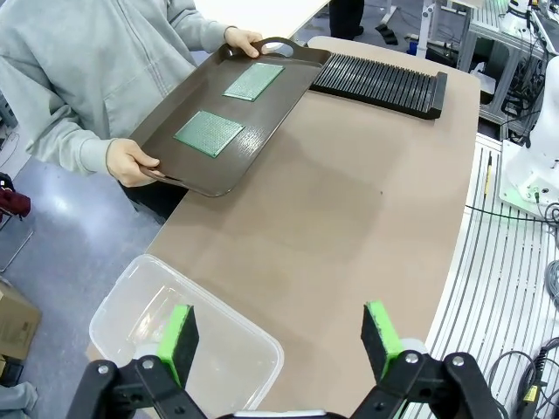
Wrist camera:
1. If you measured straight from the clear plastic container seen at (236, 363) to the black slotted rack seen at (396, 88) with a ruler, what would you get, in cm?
About 77 cm, straight-line.
